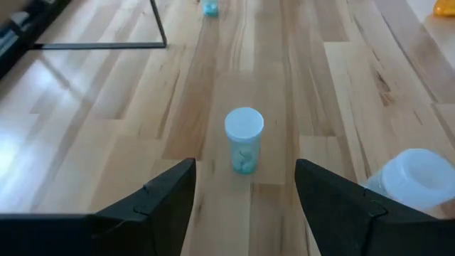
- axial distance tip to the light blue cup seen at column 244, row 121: 53 millimetres.
